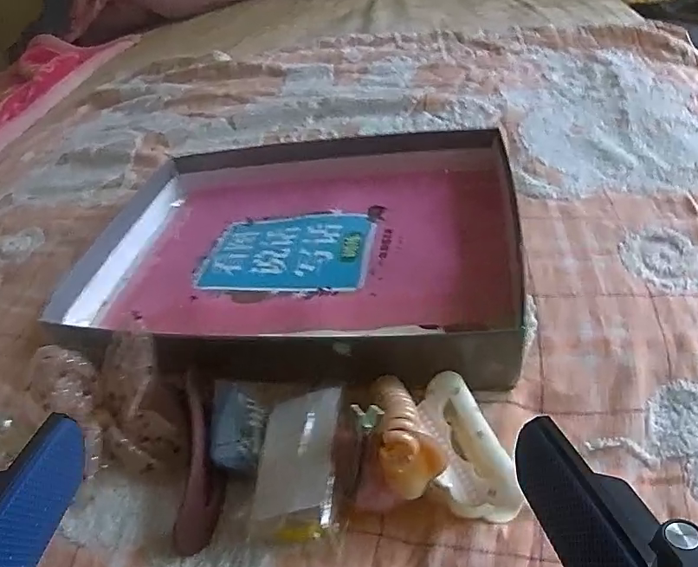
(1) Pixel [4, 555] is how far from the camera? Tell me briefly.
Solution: About 2.7 in from the camera.
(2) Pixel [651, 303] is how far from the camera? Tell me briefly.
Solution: About 11.4 in from the camera.
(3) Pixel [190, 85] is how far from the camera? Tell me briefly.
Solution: About 29.1 in from the camera.
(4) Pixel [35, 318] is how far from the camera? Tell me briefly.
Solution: About 15.1 in from the camera.
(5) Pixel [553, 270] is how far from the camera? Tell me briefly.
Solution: About 12.9 in from the camera.
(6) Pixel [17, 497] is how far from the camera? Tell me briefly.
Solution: About 3.0 in from the camera.
